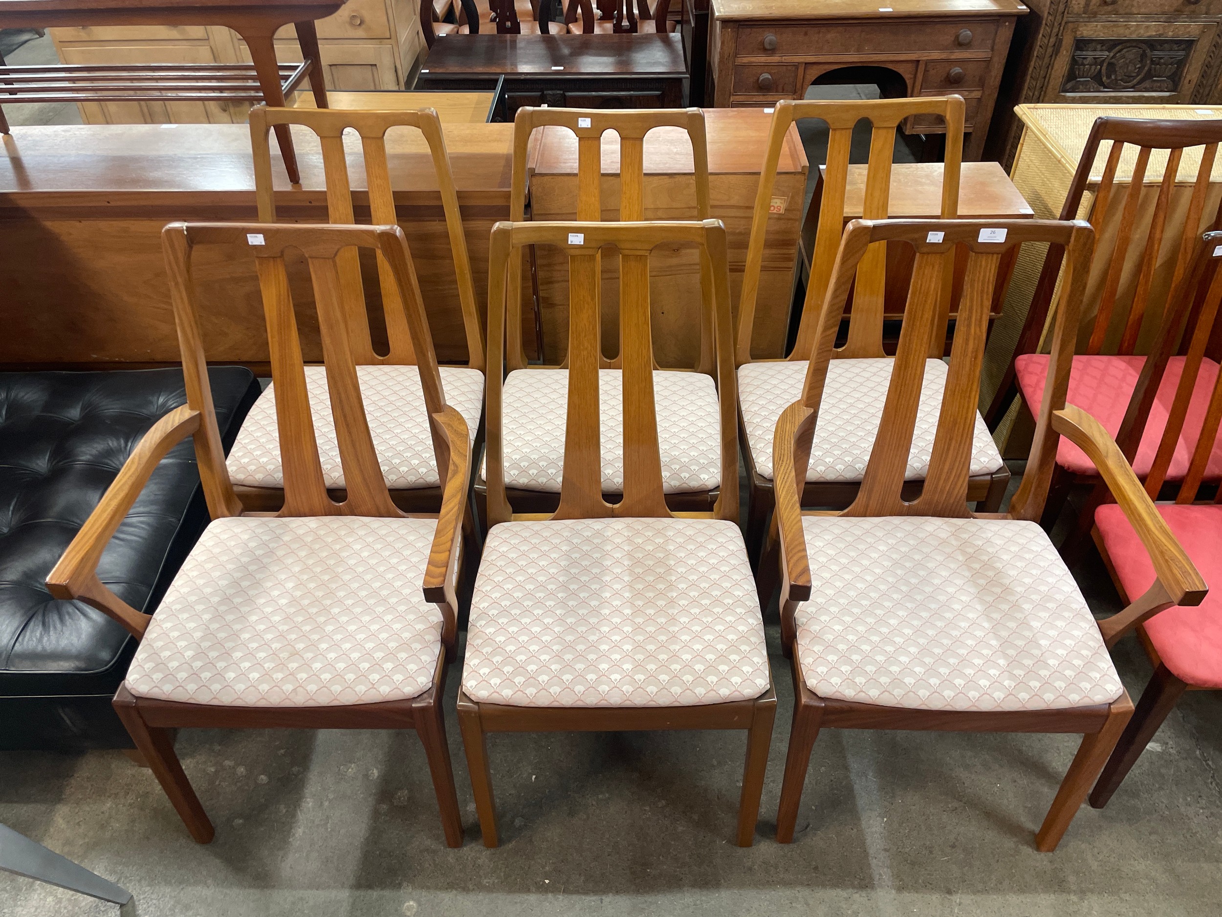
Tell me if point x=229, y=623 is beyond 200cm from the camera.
no
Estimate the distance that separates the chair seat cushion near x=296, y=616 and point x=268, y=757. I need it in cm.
approx. 48cm
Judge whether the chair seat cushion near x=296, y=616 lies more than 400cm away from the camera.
no
